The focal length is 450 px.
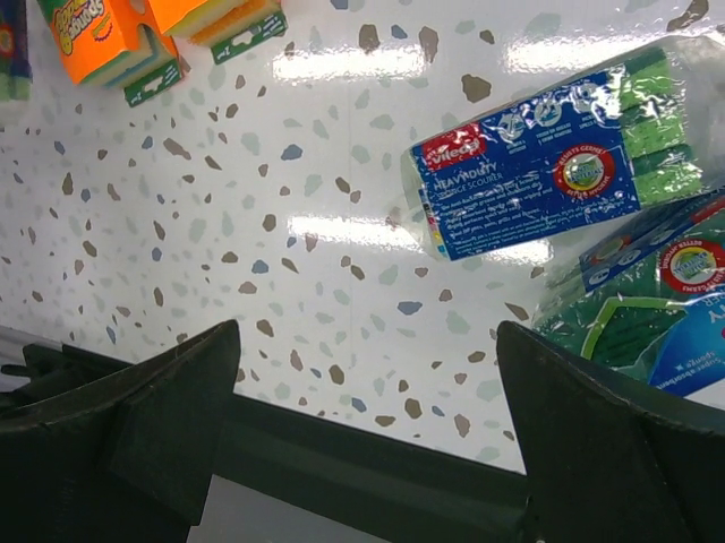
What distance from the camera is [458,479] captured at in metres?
0.361

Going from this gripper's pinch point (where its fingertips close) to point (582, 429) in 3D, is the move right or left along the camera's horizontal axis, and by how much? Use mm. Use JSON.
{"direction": "right", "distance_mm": 44}

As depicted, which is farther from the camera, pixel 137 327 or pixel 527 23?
pixel 137 327

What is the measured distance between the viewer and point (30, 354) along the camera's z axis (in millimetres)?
558

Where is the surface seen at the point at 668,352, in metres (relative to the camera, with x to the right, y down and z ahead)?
(0.142, 0.035, 0.210)

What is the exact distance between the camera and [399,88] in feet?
0.948

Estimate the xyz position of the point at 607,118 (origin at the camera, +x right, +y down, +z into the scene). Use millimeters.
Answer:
(101, -68, 188)

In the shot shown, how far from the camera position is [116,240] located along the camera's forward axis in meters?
0.441

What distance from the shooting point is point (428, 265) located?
318mm

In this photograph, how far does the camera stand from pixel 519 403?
0.416 ft

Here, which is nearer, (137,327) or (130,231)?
(130,231)

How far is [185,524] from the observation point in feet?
0.347

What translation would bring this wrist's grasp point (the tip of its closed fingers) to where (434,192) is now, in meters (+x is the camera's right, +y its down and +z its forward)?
(0.033, -0.061, 0.075)

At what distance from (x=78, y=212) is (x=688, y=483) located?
0.529m

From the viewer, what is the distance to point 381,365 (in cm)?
36.1

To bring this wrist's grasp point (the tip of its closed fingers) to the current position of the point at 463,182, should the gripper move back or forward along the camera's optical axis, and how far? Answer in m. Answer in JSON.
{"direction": "forward", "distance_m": 0.069}

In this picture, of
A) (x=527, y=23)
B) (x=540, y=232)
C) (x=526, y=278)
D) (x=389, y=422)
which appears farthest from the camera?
(x=389, y=422)

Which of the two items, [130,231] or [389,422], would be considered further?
[130,231]

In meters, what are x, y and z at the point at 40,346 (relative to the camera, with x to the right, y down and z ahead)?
(-0.414, 0.086, 0.550)

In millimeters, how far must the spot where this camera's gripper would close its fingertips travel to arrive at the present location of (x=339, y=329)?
220

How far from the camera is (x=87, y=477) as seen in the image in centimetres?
7.0

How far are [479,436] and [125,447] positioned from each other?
1.013 feet

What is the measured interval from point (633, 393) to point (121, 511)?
9.8 centimetres

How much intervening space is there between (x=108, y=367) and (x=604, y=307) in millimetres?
518

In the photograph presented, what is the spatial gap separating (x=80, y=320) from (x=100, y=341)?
0.033m

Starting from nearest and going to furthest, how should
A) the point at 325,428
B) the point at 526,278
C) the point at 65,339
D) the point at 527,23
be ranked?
the point at 527,23, the point at 526,278, the point at 325,428, the point at 65,339

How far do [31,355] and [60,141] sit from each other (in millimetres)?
294
